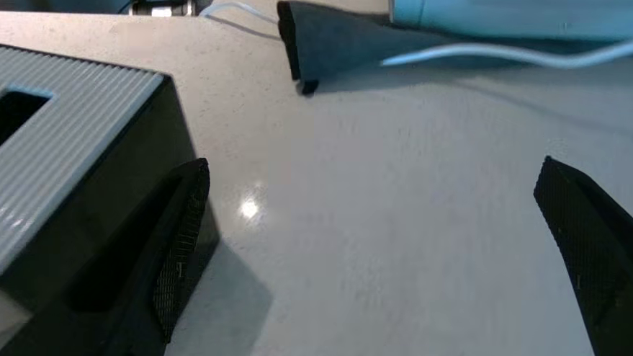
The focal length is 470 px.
What is the distance between the camera and the point at (614, 29) in inches? Answer: It's about 15.7 inches away.
What is the distance between the camera and the point at (488, 300) in inches? Answer: It's about 12.5 inches away.
What is the distance between the camera and the point at (11, 310) in inches? Answer: It's about 7.1 inches away.
What is the distance between the camera and the point at (340, 339) in inches? Answer: It's about 11.9 inches away.
What is the distance between the camera and the point at (114, 24) in inches? Answer: It's about 22.3 inches away.
